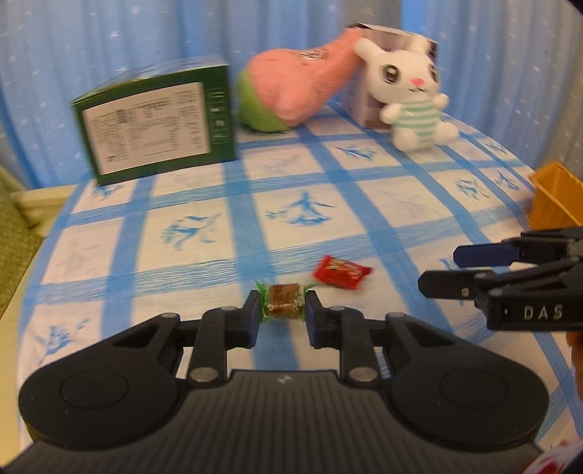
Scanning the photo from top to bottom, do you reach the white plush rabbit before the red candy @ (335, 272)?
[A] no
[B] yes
[B]

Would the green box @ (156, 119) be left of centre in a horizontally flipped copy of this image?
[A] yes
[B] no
[B]

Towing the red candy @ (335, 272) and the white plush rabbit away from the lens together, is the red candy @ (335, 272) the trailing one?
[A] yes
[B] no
[A]

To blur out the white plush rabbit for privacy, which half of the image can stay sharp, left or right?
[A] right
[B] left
[B]

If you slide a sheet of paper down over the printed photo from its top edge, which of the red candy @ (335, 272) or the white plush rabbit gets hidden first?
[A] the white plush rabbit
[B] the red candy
[A]

